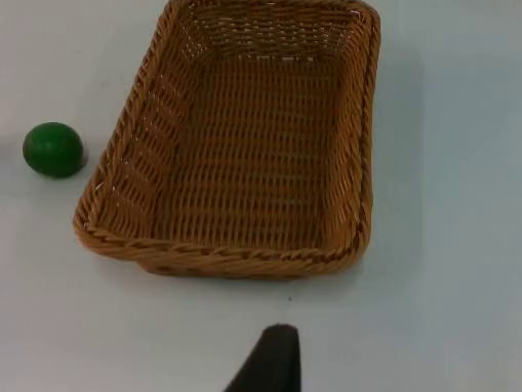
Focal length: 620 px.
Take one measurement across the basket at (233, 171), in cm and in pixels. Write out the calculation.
True size: about 19.1 cm
Edges: (116, 126), (370, 141)
Size in the image = sqrt((370 - 116)^2 + (141 - 126)^2) = 254 px
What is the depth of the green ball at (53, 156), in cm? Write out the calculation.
True size: about 4.4 cm
Edges: (53, 122), (53, 177)
Size in the image = 177 - 122 = 55 px
Distance from the camera = focal length * true size / size in the image = 620 * 4.4 / 55 = 49.6 cm
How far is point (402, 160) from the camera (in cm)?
54.1
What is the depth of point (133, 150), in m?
0.476
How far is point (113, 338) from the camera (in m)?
0.430
